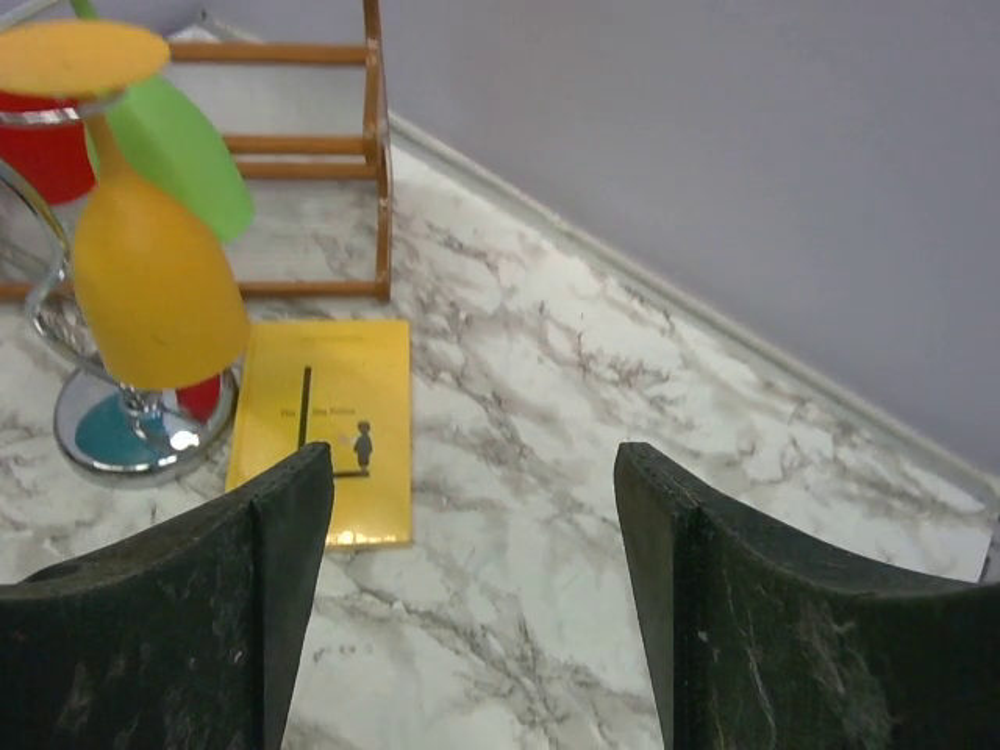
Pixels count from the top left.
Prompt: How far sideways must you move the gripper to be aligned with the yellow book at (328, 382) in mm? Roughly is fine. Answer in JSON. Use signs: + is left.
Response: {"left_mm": 145}

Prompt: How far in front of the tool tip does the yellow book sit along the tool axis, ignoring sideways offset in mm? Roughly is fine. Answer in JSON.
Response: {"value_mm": 269}

